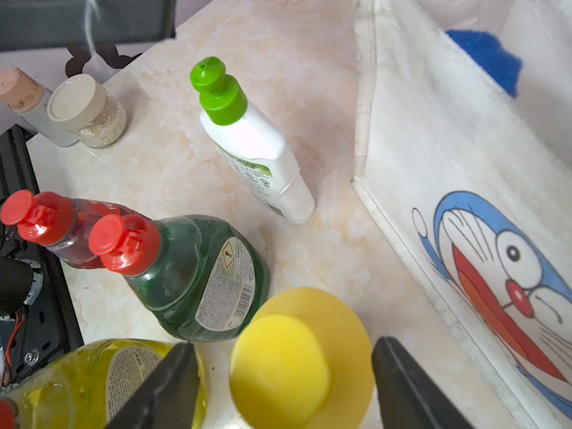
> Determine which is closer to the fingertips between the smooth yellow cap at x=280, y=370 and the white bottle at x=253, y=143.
The smooth yellow cap.
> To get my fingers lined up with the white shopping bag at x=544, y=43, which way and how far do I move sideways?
Right by 18.5 centimetres.
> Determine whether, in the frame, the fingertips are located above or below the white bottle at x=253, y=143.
Below.
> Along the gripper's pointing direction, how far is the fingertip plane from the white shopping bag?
17.7 centimetres.
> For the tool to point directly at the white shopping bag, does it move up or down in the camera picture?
Up.
